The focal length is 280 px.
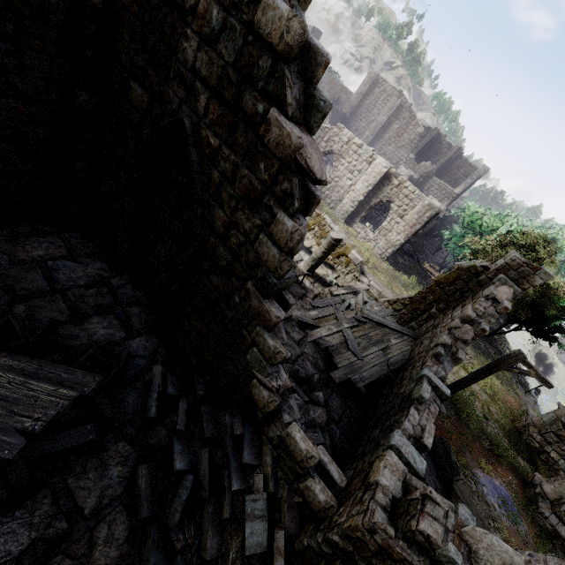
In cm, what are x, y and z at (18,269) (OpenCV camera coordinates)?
(-544, -26, 581)

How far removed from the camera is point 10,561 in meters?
3.45

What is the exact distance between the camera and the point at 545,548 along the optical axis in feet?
36.1

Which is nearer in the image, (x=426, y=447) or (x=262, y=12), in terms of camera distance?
(x=262, y=12)

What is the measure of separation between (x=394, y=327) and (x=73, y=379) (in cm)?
1020

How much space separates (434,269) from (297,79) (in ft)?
133

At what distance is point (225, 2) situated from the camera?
357 cm

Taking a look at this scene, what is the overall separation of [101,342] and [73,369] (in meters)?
1.20

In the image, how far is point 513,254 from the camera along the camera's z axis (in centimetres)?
1019

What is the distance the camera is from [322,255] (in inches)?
454

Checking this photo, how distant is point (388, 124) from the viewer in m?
39.5

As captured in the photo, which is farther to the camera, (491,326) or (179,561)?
(491,326)

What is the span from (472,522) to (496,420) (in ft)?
51.3

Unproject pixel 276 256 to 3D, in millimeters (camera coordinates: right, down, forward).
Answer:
(-83, -376, 4074)

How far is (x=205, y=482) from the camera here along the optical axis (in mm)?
4504

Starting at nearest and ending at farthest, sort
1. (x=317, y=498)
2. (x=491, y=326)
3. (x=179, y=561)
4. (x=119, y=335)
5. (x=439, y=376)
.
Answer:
(x=179, y=561), (x=317, y=498), (x=119, y=335), (x=439, y=376), (x=491, y=326)

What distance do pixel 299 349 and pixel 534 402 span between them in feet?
87.5

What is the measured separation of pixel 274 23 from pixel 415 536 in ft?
21.4

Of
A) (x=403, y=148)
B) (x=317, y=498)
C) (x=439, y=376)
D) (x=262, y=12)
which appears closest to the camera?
(x=262, y=12)

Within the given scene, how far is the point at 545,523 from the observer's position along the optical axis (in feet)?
39.1

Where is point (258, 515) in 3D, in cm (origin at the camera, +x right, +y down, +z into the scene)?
(-39, 369, 448)

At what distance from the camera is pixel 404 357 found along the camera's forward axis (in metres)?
10.1

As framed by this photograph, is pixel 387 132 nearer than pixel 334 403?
No
